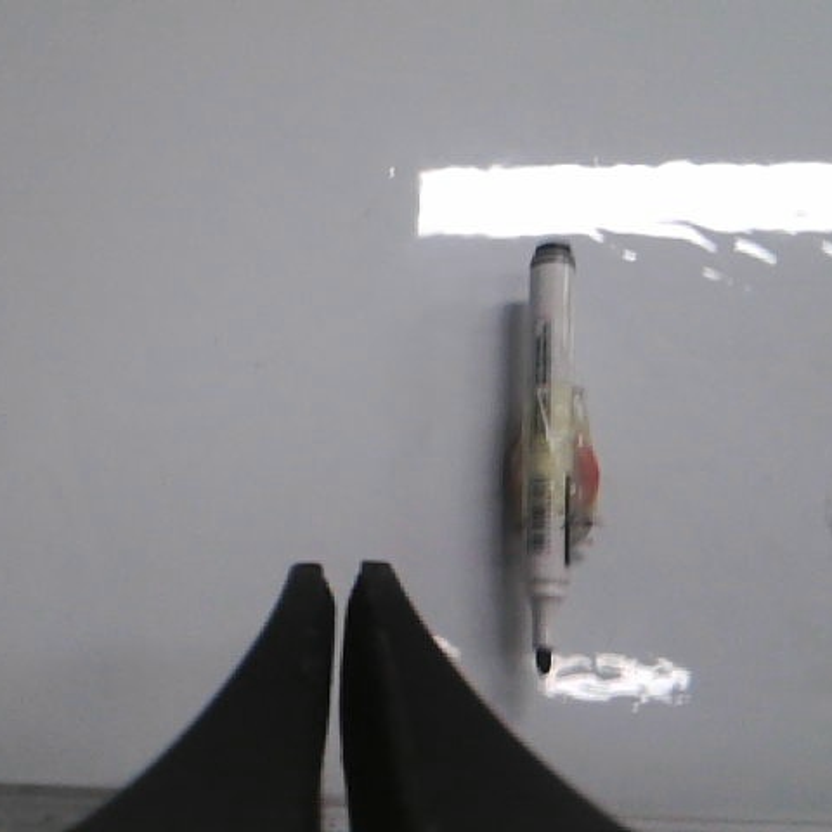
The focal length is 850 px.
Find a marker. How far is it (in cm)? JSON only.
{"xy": [550, 408], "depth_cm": 27.5}
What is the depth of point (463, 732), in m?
0.076
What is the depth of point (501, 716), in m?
0.278
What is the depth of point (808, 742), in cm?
27.8
